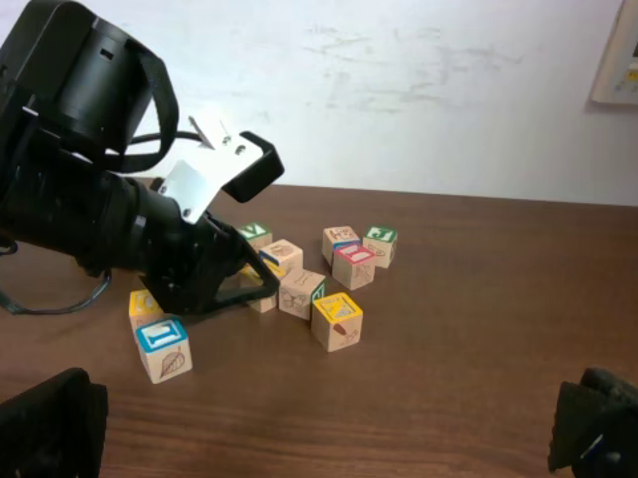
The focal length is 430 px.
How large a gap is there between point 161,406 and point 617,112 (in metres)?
0.627

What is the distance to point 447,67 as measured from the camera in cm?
54.0

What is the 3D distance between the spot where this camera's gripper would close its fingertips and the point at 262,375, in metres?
0.233

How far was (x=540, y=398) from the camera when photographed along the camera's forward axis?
310mm

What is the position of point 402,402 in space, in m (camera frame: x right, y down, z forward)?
(0.058, 0.114, 0.300)

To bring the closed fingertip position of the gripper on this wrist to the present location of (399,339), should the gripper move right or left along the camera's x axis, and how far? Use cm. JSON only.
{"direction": "right", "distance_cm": 6.9}

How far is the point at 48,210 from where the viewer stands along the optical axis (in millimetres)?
221

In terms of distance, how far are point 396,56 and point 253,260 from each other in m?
0.351

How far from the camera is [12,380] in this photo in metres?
0.298

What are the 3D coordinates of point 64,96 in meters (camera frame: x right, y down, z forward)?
(-0.128, -0.072, 0.213)

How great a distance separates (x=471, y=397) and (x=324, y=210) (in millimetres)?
310

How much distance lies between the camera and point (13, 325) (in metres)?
0.346

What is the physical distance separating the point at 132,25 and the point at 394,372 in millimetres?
508

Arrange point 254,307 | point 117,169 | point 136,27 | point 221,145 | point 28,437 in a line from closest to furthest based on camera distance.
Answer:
point 28,437
point 117,169
point 221,145
point 254,307
point 136,27

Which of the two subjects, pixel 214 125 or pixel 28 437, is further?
pixel 214 125

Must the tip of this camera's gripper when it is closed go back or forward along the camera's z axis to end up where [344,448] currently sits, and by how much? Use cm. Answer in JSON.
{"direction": "forward", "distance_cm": 17.3}

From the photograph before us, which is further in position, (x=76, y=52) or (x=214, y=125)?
(x=214, y=125)

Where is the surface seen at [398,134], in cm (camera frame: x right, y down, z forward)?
(10.7, -14.1, 58.5)

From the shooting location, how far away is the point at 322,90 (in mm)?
559

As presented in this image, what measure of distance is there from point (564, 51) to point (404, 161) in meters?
0.229

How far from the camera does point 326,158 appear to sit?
605 mm

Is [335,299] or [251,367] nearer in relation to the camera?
[251,367]

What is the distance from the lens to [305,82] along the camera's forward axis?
555mm

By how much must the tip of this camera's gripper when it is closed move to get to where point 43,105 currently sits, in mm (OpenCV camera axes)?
(-134, -101, 113)

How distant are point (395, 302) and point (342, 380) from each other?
110mm

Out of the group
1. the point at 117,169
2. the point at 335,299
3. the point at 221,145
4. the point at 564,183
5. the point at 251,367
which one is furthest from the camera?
the point at 564,183

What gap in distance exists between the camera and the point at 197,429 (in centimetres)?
27.3
